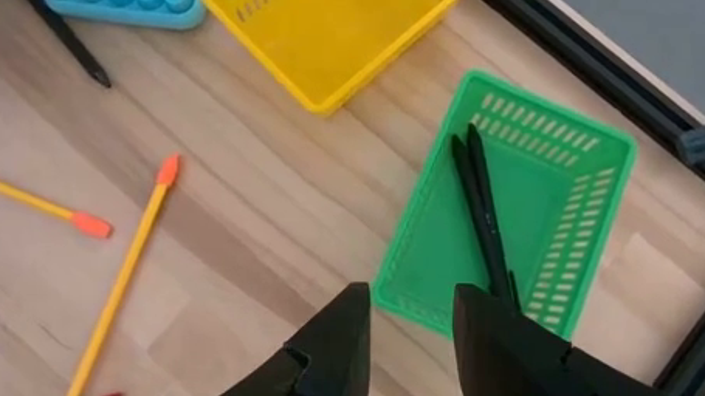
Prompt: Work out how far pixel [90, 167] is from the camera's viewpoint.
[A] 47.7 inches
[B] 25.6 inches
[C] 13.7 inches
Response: C

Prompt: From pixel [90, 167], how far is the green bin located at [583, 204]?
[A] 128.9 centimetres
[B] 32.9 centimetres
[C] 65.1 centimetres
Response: B

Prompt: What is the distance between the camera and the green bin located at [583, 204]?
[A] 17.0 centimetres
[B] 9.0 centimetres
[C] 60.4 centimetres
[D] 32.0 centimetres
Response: D

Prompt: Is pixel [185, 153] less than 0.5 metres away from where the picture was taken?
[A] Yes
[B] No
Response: A

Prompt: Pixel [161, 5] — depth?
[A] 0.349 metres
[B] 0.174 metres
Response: A

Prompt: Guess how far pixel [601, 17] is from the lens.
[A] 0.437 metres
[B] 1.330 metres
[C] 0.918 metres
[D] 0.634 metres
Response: B

